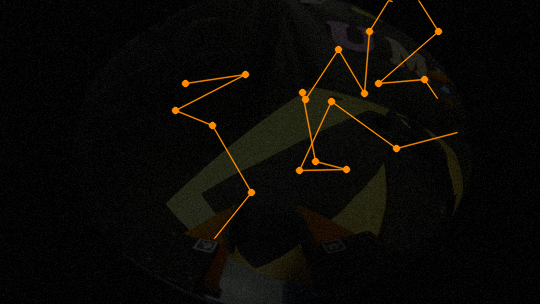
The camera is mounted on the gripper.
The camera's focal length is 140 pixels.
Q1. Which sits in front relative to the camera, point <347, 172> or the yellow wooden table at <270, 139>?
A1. point <347, 172>

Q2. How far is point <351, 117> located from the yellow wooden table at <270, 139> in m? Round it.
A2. 0.28

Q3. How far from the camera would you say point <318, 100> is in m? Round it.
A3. 0.45

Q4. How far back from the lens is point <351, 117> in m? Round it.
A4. 0.34

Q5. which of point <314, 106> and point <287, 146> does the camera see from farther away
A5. point <314, 106>

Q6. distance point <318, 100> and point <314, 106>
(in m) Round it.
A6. 0.08

